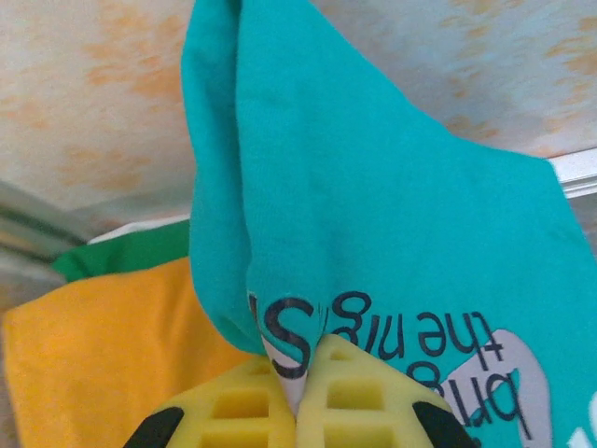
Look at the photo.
Give the depth of pixel [31, 343] relative to the camera. Use m. Leave out the unit. 0.217
Of the orange shirt located at [104, 374] and pixel [21, 297], which one is farther from the camera? pixel [21, 297]
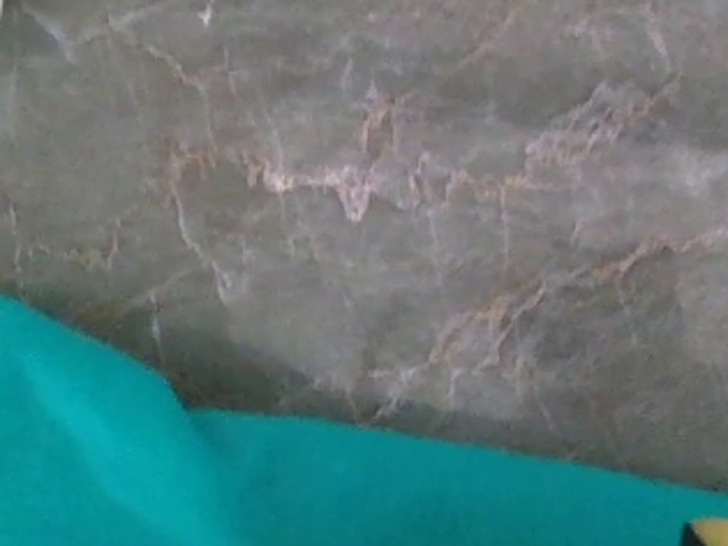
Give the depth of pixel [655, 459] relative to the camera. Use m. Leave out the unit. 0.136
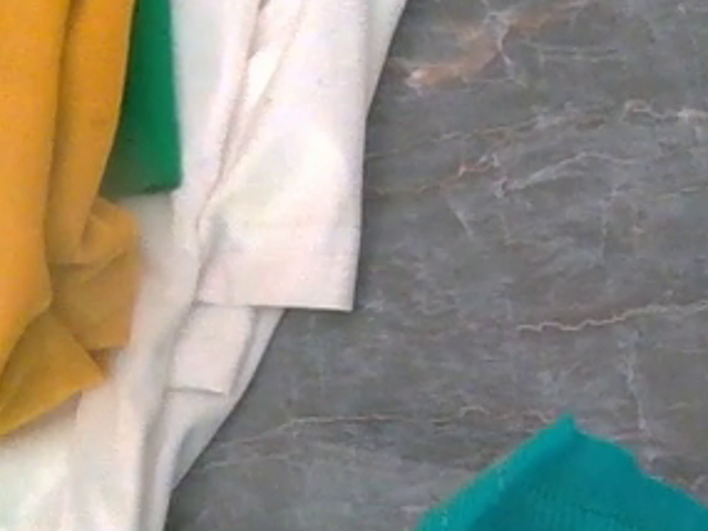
Give the depth of the white t-shirt located at [276, 107] relative to the camera. Use m. Leave out the unit. 0.251
